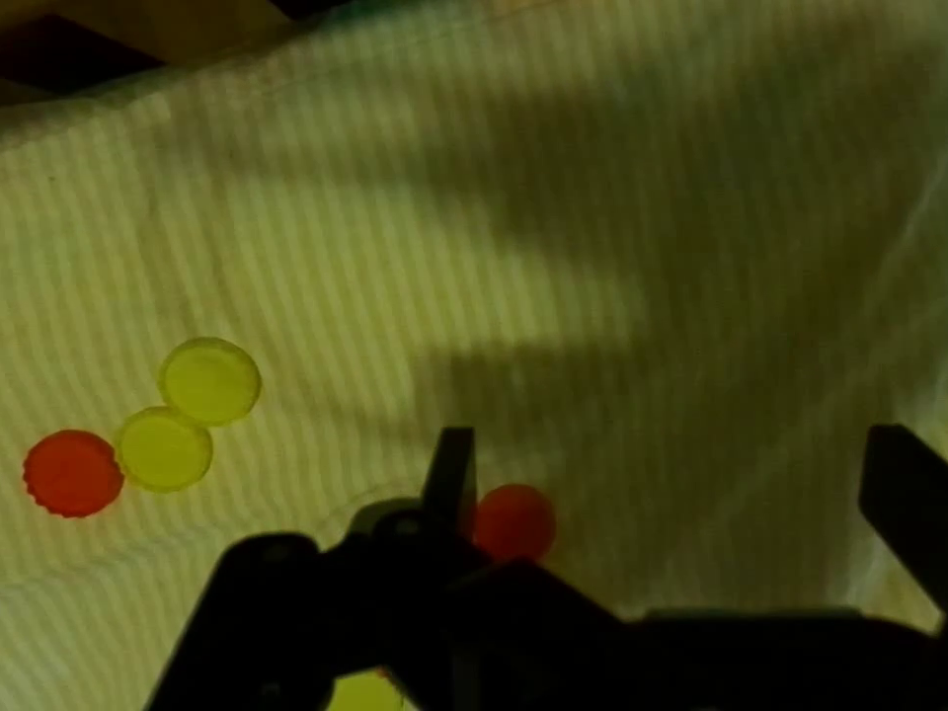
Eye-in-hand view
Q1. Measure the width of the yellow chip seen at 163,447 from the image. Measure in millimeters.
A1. 32mm

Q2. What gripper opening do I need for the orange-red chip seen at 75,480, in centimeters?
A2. 3.4cm

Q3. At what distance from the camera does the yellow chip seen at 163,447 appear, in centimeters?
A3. 25.8cm

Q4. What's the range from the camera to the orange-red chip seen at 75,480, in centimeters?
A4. 26.0cm

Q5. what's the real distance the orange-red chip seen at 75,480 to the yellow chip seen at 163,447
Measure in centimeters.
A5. 3.4cm

